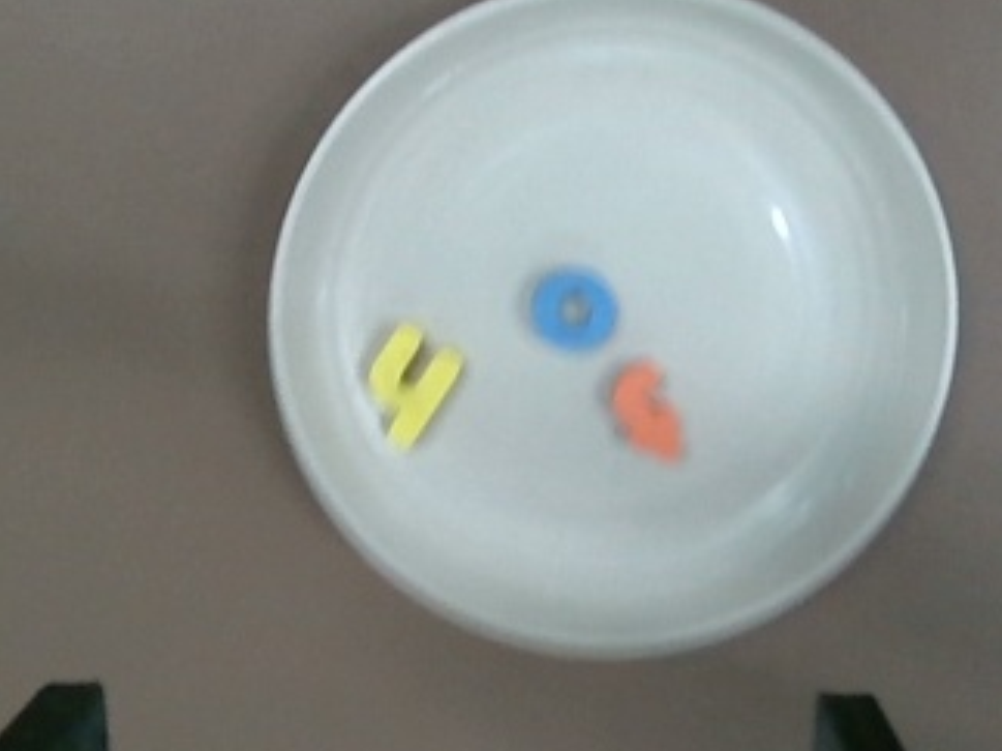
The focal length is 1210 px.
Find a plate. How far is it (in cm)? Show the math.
Location: (615, 293)
Endpoints: (271, 316), (953, 316)
Span in pixels = 953 - 271 = 682 px
Actual span ≈ 19.8 cm
Distance = focal length × actual span / span in pixels = 1210 × 19.8 / 682 = 35.1 cm
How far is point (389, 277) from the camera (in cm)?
36.1
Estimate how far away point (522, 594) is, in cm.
37.0
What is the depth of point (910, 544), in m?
0.384
